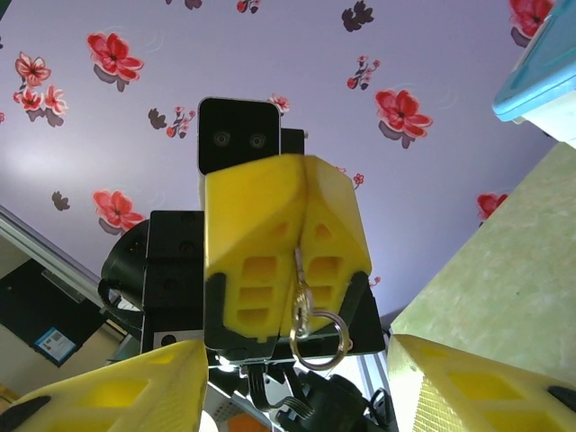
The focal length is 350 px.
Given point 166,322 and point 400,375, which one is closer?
point 400,375

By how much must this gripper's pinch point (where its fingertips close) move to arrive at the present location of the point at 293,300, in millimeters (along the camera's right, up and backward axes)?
(-1, 11, -12)

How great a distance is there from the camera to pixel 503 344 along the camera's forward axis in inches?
15.65

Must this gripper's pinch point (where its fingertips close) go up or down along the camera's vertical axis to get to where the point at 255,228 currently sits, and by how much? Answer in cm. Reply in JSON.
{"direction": "up", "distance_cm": 3.4}

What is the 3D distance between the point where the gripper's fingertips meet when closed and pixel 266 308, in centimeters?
2.1

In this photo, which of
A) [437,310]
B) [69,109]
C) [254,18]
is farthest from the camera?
[69,109]

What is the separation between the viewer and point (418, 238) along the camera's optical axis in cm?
68.7

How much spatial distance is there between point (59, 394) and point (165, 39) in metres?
0.743

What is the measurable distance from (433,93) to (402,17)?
0.146m

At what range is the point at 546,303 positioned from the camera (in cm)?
38.4

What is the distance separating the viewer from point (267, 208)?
0.291 ft

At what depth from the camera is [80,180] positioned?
2.423 ft

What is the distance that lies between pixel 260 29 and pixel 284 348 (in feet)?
2.153

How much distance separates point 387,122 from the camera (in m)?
0.659

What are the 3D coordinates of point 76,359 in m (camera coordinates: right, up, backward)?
(-0.537, -0.358, -0.868)

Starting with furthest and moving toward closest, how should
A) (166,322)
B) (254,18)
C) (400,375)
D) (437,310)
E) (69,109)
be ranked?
(69,109) → (254,18) → (437,310) → (166,322) → (400,375)

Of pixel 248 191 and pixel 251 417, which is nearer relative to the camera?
pixel 248 191

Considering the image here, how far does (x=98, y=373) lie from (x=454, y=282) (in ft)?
1.903

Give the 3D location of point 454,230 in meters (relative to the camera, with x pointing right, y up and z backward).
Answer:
(0.319, -0.028, -0.680)

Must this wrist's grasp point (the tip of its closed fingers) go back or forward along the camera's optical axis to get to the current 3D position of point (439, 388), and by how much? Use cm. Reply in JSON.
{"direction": "back", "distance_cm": 2.9}

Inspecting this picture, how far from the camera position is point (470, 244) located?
1.948 ft

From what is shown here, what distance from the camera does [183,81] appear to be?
2.240 ft

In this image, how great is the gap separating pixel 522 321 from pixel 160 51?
73.7cm

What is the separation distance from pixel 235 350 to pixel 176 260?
1.99 inches

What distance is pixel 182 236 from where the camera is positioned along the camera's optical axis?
0.508 feet

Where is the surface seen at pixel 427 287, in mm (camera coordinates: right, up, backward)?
(244, -126, -620)

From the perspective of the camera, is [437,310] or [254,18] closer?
[437,310]
